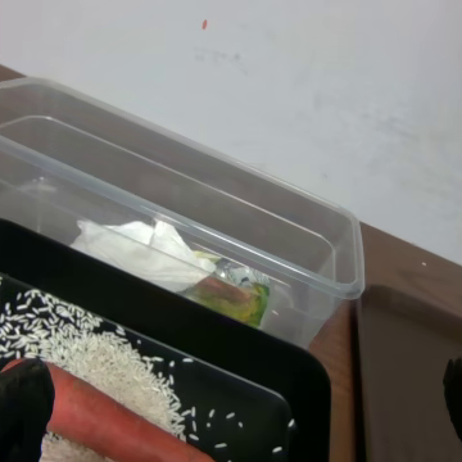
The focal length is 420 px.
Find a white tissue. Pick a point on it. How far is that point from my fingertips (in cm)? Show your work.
Where the fingertips would meet: pixel (245, 378), depth ≈ 9.5 cm
White tissue: pixel (146, 249), depth ≈ 30.5 cm
Forward = object depth − fingertip depth = 30.5 − 9.5 = 21.0 cm
Right of the fingertips ≈ -7.4 cm
Down from the fingertips ≈ -2.0 cm
Distance = √(forward² + right² + down²) = √(21.0² + (-7.4)² + (-2.0)²) = 22.4 cm
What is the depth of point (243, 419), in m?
0.278
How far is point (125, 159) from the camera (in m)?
0.405
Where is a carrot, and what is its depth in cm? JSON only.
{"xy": [91, 419], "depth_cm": 21.3}
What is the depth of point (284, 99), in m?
0.565
